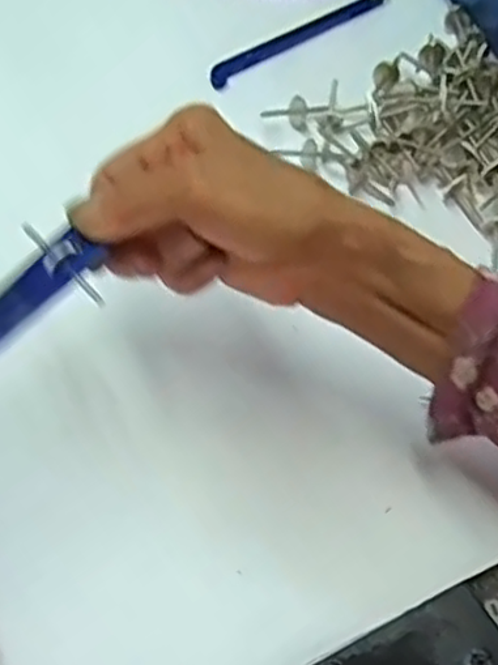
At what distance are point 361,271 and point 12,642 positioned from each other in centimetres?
21.2

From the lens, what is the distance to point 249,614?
1.096ft

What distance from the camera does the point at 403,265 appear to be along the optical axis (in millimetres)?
304

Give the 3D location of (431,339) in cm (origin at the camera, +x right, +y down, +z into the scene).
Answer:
(7.1, 0.4, 31.2)

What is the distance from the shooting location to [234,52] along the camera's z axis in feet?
1.624

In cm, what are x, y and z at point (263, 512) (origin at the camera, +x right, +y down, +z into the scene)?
(0.7, 8.6, 36.2)

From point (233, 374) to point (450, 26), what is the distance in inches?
10.77

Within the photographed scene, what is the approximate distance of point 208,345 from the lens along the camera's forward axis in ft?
1.298

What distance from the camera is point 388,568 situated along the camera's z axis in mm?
345

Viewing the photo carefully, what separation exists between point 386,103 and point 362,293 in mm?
201

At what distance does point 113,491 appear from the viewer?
36.2cm

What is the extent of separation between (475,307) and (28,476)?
210 mm

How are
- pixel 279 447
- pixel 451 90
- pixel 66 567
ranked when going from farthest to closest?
pixel 451 90 > pixel 279 447 > pixel 66 567

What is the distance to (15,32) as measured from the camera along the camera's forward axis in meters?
0.498

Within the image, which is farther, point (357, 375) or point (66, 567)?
point (357, 375)

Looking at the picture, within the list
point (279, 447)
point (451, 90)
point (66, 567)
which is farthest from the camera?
point (451, 90)

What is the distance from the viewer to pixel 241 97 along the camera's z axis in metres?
0.482

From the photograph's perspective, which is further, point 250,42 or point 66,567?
point 250,42

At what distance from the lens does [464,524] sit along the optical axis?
1.188 ft

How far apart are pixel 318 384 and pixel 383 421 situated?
0.119 ft

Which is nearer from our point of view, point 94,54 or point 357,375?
point 357,375

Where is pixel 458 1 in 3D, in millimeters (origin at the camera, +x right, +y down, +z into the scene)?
(128, -200, 530)

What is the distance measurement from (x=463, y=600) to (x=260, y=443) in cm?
11.6
